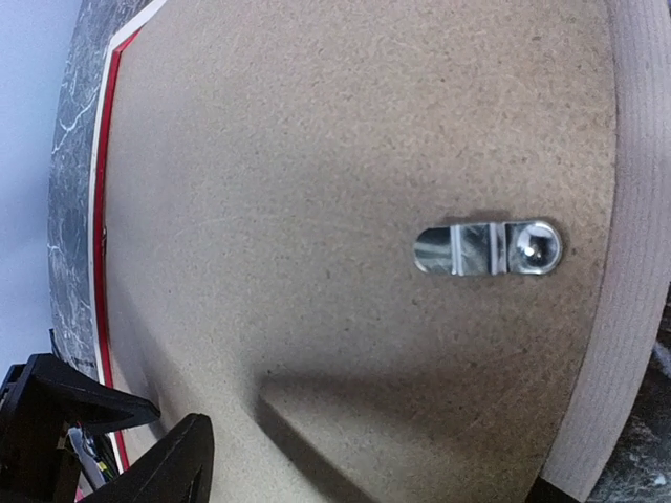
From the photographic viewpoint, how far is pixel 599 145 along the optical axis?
5.1 centimetres

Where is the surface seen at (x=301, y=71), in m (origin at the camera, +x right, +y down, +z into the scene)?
(-0.008, -0.054, 0.099)

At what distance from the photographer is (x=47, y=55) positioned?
0.440 m

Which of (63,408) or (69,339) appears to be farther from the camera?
(69,339)

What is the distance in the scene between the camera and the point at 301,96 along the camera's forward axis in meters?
0.099

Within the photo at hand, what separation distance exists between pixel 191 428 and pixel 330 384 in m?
0.040

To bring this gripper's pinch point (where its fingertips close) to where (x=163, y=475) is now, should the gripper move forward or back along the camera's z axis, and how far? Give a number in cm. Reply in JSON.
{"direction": "back", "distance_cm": 3.0}

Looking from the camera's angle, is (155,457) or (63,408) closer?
(155,457)

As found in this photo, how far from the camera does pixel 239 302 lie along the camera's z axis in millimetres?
124

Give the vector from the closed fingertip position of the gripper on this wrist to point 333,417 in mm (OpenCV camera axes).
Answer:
(2, -4, 3)

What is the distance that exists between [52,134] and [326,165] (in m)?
0.644

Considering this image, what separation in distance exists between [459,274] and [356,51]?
6.3 centimetres

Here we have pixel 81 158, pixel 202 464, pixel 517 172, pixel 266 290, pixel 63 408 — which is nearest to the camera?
pixel 517 172

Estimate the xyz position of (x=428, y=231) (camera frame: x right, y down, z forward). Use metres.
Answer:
(0.021, -0.004, 0.071)

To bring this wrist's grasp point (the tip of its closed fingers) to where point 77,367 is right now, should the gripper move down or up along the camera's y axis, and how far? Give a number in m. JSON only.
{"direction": "down", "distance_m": 0.119}

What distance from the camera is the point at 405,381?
81mm

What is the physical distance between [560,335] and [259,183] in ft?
0.311

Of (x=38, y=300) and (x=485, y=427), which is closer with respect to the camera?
(x=485, y=427)

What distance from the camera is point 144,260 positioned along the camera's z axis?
7.36 inches

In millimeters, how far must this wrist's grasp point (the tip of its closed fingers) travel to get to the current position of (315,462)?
20

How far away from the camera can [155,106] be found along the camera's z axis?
0.572 ft

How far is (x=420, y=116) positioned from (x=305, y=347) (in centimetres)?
7.0

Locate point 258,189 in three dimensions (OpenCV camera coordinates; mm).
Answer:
(-22, -20, 114)

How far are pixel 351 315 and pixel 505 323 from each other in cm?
3.9

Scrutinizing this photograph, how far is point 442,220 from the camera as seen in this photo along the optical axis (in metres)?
0.073

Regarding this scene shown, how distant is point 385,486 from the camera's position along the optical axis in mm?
85

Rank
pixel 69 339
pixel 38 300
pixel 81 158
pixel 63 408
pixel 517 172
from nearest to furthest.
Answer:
pixel 517 172
pixel 63 408
pixel 81 158
pixel 69 339
pixel 38 300
